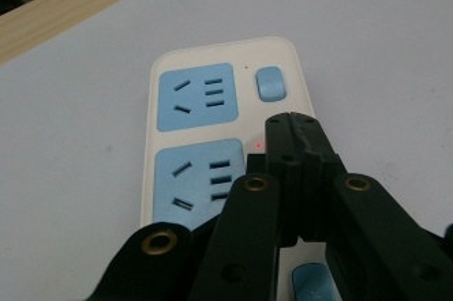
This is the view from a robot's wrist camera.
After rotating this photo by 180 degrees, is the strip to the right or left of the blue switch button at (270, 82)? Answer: Right.
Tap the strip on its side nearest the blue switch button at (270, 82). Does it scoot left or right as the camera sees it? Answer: Left.
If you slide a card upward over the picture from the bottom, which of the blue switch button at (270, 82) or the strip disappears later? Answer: The blue switch button.
